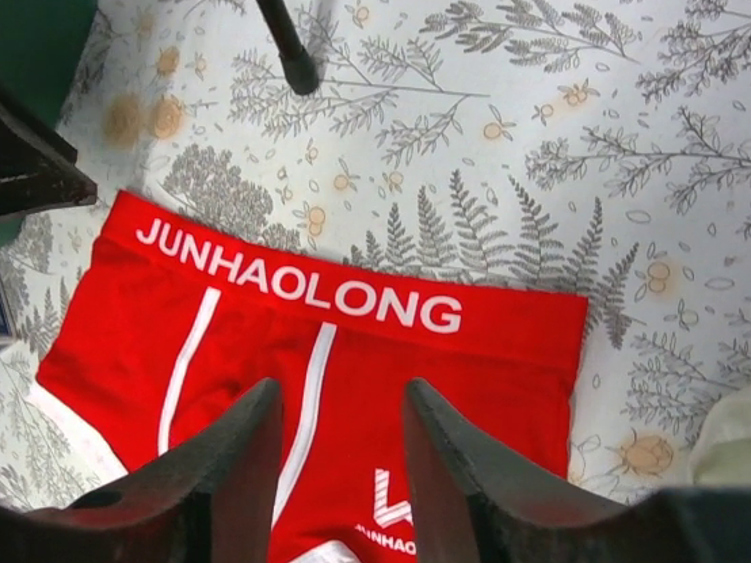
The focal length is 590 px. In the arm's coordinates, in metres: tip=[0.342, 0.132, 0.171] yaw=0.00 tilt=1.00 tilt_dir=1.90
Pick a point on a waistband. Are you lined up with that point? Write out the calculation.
Waistband: pixel (519, 324)
Going straight down, the gripper lands at: (488, 366)
Error right in the picture ≈ 0.015 m
Error up in the picture ≈ 0.020 m
Picture right, in the arm's axes = (cos(yaw), sin(yaw)) = (cos(0.00), sin(0.00)) = (1.000, 0.000)
Picture up, in the arm's axes = (-sin(yaw), cos(yaw)) = (0.000, 1.000)
Move = error right × picture right + error up × picture up = 0.015 × (1.000, 0.000) + 0.020 × (0.000, 1.000) = (0.015, 0.020) m
Target = tip + move = (0.342, 0.132) + (0.015, 0.020) = (0.357, 0.152) m
Distance to move = √(0.015² + 0.020²) = 0.025 m
Lined up (within 0.02 m)? 0.025 ≥ 0.02, so no
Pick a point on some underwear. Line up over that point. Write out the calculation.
Underwear: pixel (205, 314)
Going straight down, the gripper lands at: (488, 366)
Error right in the picture ≈ -0.181 m
Error up in the picture ≈ 0.031 m
Picture right, in the arm's axes = (cos(yaw), sin(yaw)) = (cos(0.00), sin(0.00)) = (1.000, 0.000)
Picture up, in the arm's axes = (-sin(yaw), cos(yaw)) = (0.000, 1.000)
Move = error right × picture right + error up × picture up = -0.181 × (1.000, 0.000) + 0.031 × (0.000, 1.000) = (-0.181, 0.031) m
Target = tip + move = (0.342, 0.132) + (-0.181, 0.031) = (0.161, 0.163) m
Distance to move = √((-0.181)² + 0.031²) = 0.184 m
Lined up already (within 0.02 m)? 0.184 ≥ 0.02, so no
